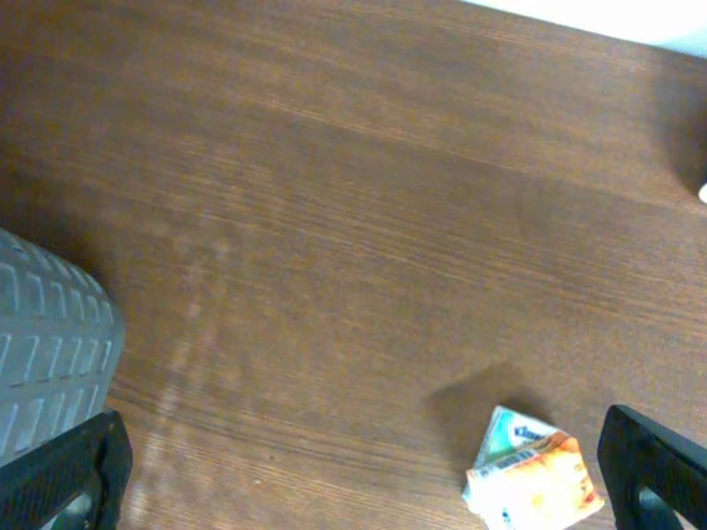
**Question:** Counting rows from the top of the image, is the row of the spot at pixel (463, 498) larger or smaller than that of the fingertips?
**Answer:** larger

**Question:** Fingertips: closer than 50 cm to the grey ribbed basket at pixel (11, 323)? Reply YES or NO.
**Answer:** YES

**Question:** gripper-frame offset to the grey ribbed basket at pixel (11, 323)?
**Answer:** left 16.8 cm, down 5.0 cm, forward 11.8 cm

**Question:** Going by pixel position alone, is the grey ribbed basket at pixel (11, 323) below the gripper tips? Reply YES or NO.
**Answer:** NO

